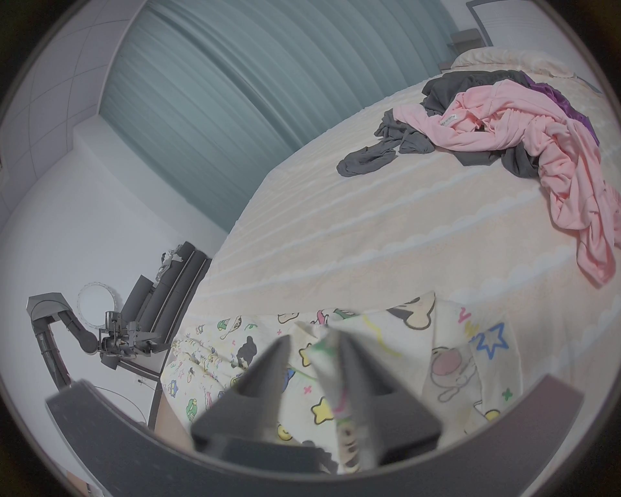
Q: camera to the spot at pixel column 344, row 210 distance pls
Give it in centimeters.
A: Looks like 28.4 cm.
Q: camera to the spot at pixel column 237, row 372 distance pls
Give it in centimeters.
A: Looks like 19.2 cm.
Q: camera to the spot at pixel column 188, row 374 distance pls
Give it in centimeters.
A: Looks like 24.4 cm.
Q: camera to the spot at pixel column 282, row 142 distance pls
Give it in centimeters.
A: Looks like 132.4 cm.
